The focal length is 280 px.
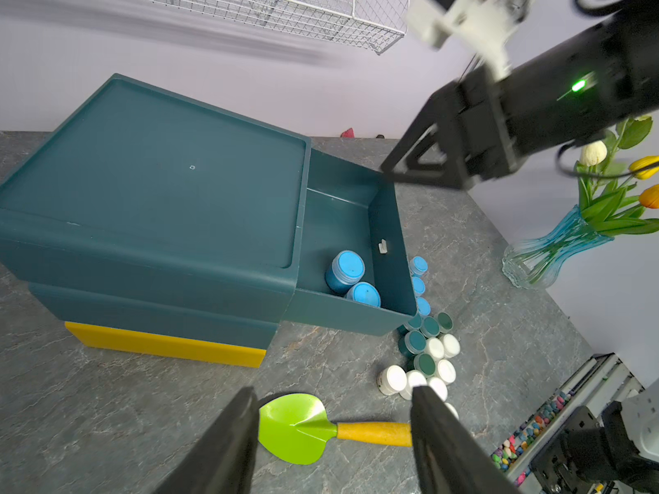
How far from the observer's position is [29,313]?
1.081 ft

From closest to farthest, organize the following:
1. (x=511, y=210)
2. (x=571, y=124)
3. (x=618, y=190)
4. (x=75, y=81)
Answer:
(x=571, y=124) < (x=75, y=81) < (x=618, y=190) < (x=511, y=210)

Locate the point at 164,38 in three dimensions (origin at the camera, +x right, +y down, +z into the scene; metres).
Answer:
(-0.277, -0.327, 0.461)

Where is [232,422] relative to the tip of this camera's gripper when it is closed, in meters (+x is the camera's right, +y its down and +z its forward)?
(-0.028, -0.004, -0.018)

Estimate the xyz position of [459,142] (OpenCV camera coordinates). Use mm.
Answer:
(90, -68, 191)

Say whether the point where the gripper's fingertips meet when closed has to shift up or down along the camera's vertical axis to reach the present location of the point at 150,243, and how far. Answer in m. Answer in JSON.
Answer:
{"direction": "up", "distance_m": 0.051}

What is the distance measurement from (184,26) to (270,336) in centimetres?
50.2

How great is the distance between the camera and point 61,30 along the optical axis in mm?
403

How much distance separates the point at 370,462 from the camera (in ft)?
1.19

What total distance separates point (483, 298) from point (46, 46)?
869 millimetres

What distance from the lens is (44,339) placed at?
1.055 ft

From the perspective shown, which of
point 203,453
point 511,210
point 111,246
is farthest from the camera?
point 511,210

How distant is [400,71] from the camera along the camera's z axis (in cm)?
71.0

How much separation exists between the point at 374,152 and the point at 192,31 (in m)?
0.49

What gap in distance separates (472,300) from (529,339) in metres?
0.14

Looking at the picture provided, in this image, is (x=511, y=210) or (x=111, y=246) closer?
(x=111, y=246)

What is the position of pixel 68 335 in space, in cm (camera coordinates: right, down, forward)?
(-31.0, 9.8, 33.1)

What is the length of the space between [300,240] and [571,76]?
0.20 m

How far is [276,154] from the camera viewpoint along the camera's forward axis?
289 millimetres

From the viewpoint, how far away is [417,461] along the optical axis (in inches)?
3.43

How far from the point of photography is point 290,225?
9.75 inches

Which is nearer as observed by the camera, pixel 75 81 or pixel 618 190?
pixel 75 81

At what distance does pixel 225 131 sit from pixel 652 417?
560 mm

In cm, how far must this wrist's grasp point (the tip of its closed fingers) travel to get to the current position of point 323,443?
31.7

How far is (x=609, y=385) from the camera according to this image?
1.897 ft

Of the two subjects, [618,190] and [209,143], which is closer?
[209,143]

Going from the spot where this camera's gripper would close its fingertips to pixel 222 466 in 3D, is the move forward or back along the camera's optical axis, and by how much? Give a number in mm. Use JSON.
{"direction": "back", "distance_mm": 27}
